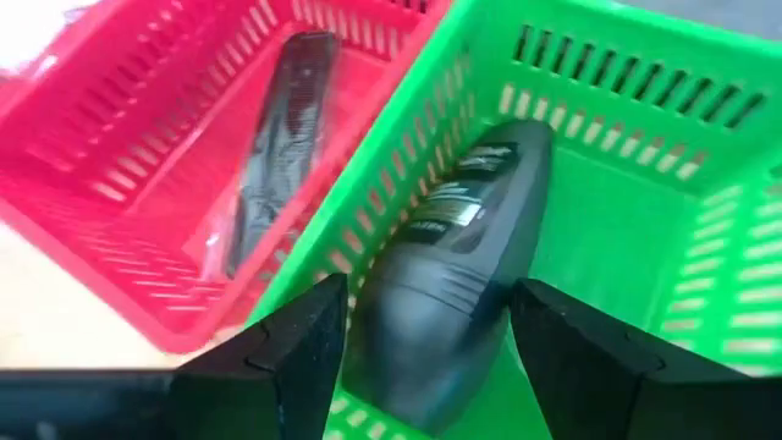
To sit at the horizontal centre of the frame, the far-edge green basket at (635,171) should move left.
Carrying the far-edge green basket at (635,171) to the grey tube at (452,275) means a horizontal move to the left in the frame.
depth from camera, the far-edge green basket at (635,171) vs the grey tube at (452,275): farther
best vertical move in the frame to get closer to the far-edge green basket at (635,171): up
